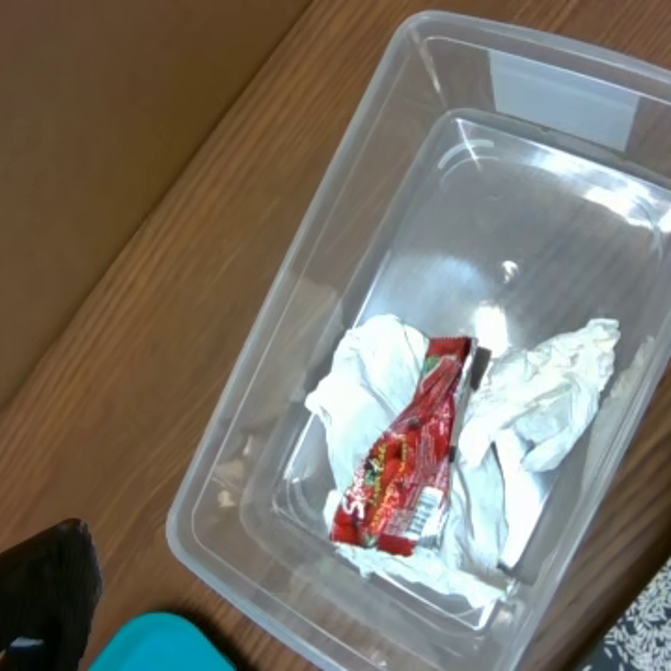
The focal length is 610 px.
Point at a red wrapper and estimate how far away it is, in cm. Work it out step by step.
Pixel: (392, 511)
Endpoints: (380, 548), (439, 340)
Span in the image = √((439 - 380)² + (548 - 340)²) = 216 px
True span ≈ 12.5 cm
Depth = focal length × true span / span in the image = 610 × 12.5 / 216 = 35.3 cm
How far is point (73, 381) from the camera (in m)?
0.479
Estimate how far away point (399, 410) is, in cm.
38.2
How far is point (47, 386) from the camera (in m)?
0.486
